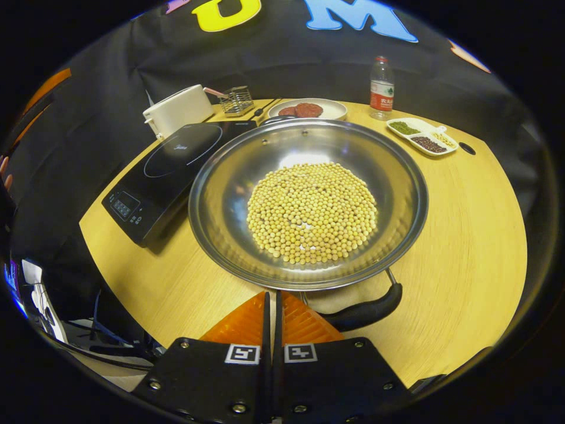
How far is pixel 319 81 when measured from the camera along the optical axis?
0.492 meters

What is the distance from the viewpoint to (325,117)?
0.449 meters

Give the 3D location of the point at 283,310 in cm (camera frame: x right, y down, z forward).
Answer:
(0.2, 7.4, 11.0)

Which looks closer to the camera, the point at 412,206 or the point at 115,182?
the point at 412,206

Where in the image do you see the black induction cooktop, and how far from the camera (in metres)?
[169,171], 0.297 metres

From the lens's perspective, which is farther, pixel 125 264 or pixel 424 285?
pixel 125 264

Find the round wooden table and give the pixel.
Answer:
(469, 235)

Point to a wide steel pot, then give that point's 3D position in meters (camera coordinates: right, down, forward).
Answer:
(405, 194), at (0.142, -0.023, 0.184)

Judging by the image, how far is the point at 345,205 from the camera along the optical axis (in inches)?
9.06

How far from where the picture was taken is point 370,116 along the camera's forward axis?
0.431m

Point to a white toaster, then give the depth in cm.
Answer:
(175, 112), 43.1 cm

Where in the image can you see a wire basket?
[237,100]

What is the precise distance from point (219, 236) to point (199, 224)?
0.026 metres

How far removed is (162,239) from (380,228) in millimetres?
313

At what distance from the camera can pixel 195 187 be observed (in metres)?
0.206

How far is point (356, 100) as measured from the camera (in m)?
0.497

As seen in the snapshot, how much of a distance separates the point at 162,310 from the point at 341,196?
0.982ft

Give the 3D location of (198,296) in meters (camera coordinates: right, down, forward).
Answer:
(-0.104, 0.120, 0.197)

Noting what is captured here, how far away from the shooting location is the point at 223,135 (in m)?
0.348

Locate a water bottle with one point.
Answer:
(380, 88)

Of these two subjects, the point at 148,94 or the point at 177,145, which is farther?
the point at 148,94

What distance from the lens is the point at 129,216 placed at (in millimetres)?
235

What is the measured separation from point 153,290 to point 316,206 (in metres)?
0.266
